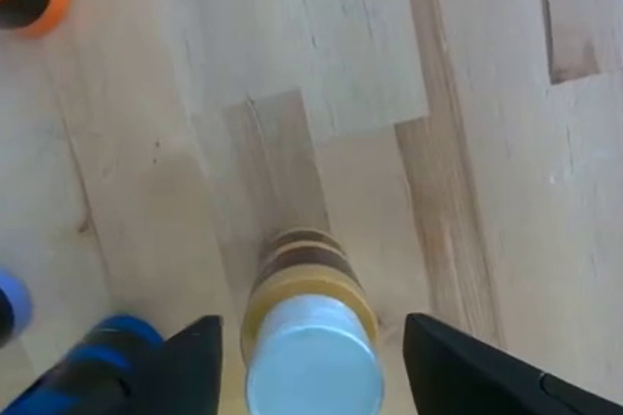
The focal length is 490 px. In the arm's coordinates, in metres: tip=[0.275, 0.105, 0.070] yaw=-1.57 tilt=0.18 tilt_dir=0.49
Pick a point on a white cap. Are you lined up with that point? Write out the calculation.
White cap: pixel (311, 381)
Spot straight below the gripper: (325, 339)
Offset right in the image ~ -0.003 m
Offset up in the image ~ 0.000 m
Image right, in the arm's axes = (cos(yaw), sin(yaw)) = (cos(-1.57), sin(-1.57)) = (0.001, -1.000)
Image up, in the arm's axes = (-sin(yaw), cos(yaw)) = (1.000, 0.001)
Move = offset right * image right + offset up * image up = -0.003 * (0.001, -1.000) + 0.000 * (1.000, 0.001) = (0.000, 0.003) m
Goal = tip + move = (0.275, 0.105) + (0.000, 0.003) = (0.275, 0.108) m
Length of the move = sqrt(0.000**2 + 0.003**2) = 0.003 m
Lined up (within 0.02 m)? 0.003 < 0.02, so yes
